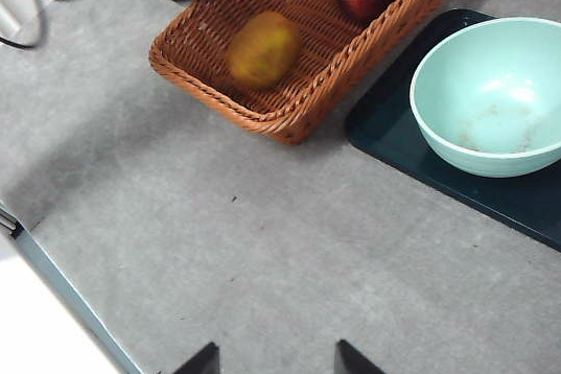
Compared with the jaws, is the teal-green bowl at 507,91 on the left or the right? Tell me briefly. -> In this image, the teal-green bowl at 507,91 sits on the gripper's right.
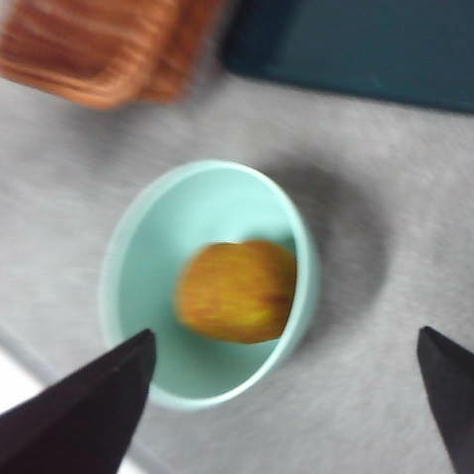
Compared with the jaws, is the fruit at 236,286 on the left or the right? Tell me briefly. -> In this image, the fruit at 236,286 sits on the gripper's left.
